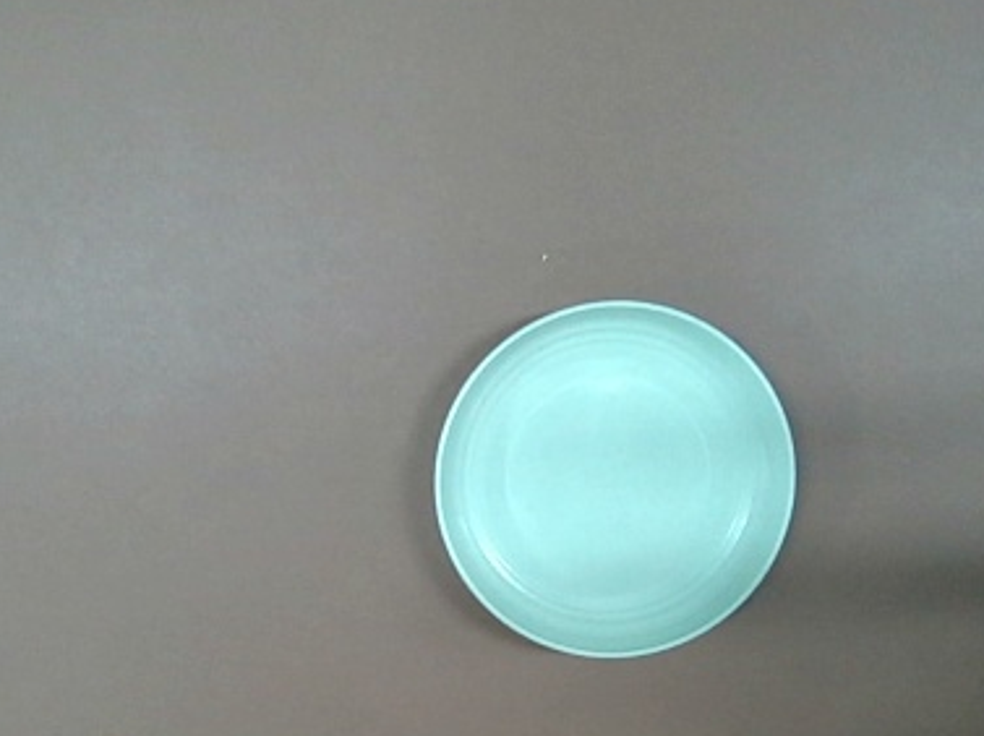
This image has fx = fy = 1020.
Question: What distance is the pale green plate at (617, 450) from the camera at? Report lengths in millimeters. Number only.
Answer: 539

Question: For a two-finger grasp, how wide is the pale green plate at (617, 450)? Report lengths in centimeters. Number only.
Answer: 18.5

